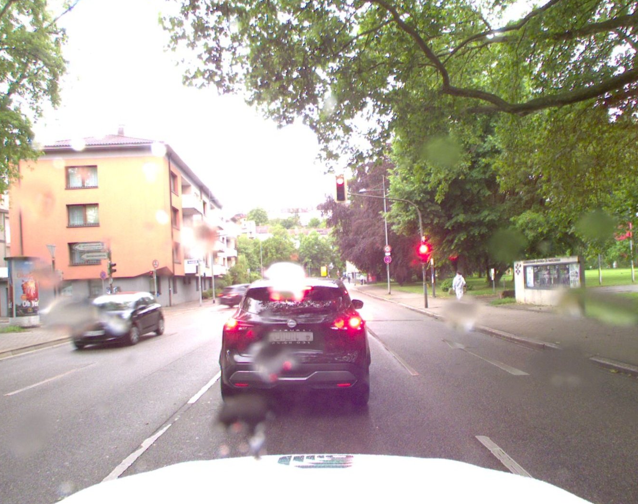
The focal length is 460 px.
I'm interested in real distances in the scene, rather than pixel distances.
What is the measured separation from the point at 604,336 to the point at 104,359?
35.9 feet

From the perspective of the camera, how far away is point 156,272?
34096 mm

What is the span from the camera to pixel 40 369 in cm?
930

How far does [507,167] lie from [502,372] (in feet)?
28.4

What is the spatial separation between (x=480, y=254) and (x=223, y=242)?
1252 inches

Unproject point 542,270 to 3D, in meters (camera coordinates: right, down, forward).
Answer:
(8.83, 0.78, 18.66)

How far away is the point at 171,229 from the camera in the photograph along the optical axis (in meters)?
35.5

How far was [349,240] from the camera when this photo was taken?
58.4 m

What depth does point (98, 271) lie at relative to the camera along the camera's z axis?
3341cm

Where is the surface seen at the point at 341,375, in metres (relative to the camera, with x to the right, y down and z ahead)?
(0.25, 1.37, 5.13)

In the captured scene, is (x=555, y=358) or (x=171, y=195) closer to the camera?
(x=555, y=358)

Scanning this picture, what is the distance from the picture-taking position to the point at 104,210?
110ft

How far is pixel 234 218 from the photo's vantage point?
242ft

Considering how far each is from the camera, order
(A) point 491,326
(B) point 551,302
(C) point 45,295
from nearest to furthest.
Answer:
1. (A) point 491,326
2. (B) point 551,302
3. (C) point 45,295

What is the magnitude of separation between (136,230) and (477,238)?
24.5m

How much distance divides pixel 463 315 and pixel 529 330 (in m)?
5.44

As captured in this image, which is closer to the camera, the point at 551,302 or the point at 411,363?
the point at 411,363

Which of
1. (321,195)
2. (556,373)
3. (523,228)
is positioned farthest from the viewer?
(321,195)

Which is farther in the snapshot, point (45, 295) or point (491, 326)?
point (45, 295)

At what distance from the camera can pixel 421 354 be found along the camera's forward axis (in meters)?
9.42

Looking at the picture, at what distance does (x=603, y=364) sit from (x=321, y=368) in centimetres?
565

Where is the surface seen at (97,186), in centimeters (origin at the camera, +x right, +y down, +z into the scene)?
(-1619, -465, 3368)

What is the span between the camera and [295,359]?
5154mm
